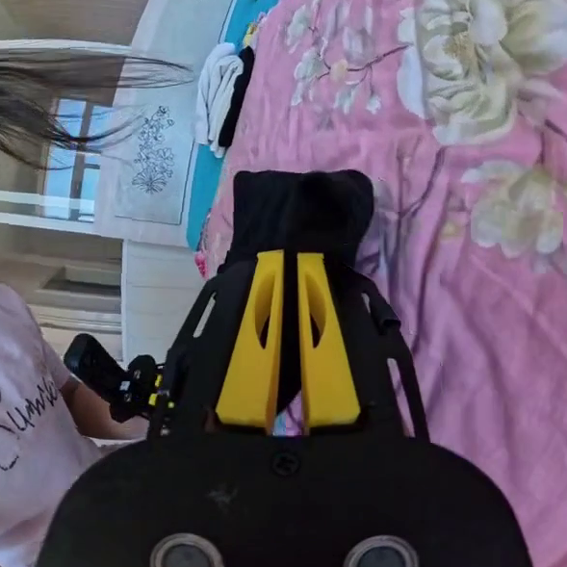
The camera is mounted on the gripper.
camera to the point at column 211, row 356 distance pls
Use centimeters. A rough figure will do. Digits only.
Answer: 8
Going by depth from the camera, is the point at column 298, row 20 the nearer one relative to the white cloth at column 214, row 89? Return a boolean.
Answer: true
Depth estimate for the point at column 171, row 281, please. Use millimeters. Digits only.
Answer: 1317
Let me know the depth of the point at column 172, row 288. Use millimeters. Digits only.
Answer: 1332
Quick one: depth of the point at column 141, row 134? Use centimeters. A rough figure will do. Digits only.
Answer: 92
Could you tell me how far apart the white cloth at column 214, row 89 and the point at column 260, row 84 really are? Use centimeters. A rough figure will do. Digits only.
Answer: 20
